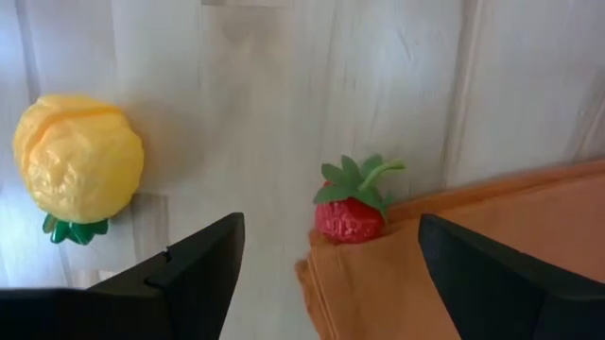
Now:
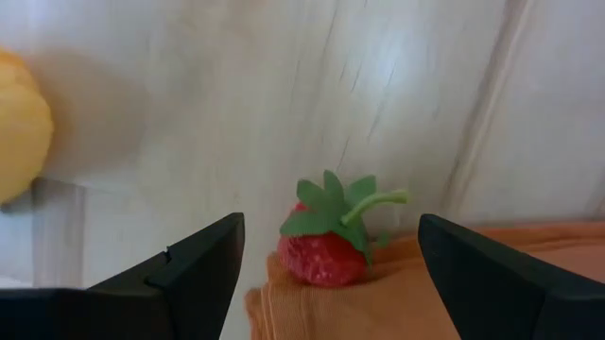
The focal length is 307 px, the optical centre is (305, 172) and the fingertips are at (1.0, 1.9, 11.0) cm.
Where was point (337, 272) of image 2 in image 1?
[360, 228]
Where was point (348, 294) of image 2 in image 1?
[373, 247]
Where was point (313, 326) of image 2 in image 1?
[350, 275]
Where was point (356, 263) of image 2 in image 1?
[375, 220]
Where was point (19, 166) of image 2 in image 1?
[123, 186]
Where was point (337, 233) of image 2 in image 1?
[355, 198]
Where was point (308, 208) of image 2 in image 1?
[332, 183]
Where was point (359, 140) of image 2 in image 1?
[365, 130]
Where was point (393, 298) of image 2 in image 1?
[410, 249]
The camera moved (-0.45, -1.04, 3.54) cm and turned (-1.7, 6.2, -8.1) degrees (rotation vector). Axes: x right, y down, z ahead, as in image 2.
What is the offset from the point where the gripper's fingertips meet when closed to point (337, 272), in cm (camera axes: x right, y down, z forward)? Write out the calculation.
In image 1: (360, 228)
Lens distortion: small
Corrected for the turn = (360, 228) rotated by (1.7, -6.2, 8.1) degrees = (319, 223)
Shift in y = 223 - 272 = -49 px
Pixels from centre = 223 - 172 = 51 px
Depth = (focal length * move down - pixels from centre * move ahead) / shift = (307 * (-1.04) - 51 * 3.54) / (-49) = (-319.28 - 180.54) / (-49) = -499.82 / (-49) = 10.2 cm
Right of the camera = (x - centre x) * depth / focal length = (337 - 305) * 10.2 / 307 = 1.1 cm
Down from the camera = (y - centre y) * depth / focal length = (272 - 172) * 10.2 / 307 = 3.3 cm
Offset = (right, down, depth) - fingertips = (1.1, 3.3, 10.2) - (1.0, 1.9, 11.0) = (0.1, 1.4, -0.8) cm
Between the fingers? maybe
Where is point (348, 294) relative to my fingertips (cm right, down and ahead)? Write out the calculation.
In image 1: (373, 247)
Lens distortion: small
Corrected for the turn = (373, 247) rotated by (1.7, -6.2, 8.1) degrees = (328, 243)
Shift in y = 243 - 294 = -51 px
Pixels from centre = 243 - 172 = 71 px
Depth = (focal length * move down - pixels from centre * move ahead) / shift = (307 * (-1.04) - 71 * 3.54) / (-51) = (-319.28 - 251.34) / (-51) = -570.62 / (-51) = 11.2 cm
Right of the camera = (x - centre x) * depth / focal length = (348 - 305) * 11.2 / 307 = 1.6 cm
Down from the camera = (y - centre y) * depth / focal length = (294 - 172) * 11.2 / 307 = 4.5 cm
Offset = (right, down, depth) - fingertips = (1.6, 4.5, 11.2) - (1.0, 1.9, 11.0) = (0.6, 2.6, 0.2) cm
Between the fingers? no
